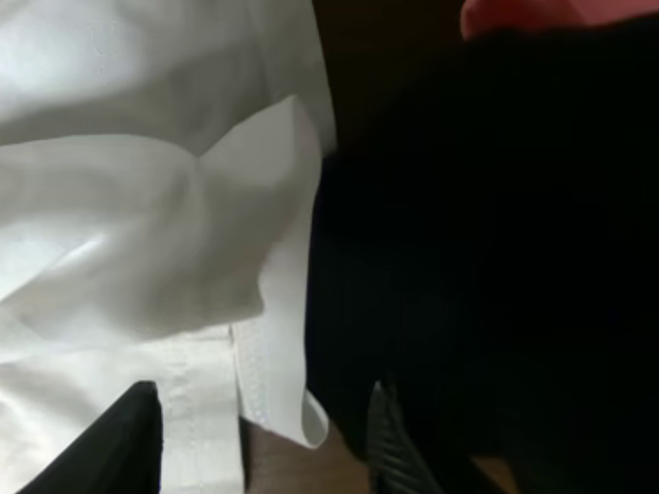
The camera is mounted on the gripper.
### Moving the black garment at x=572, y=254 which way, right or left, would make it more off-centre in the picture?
right

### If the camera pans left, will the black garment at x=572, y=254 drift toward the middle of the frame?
no

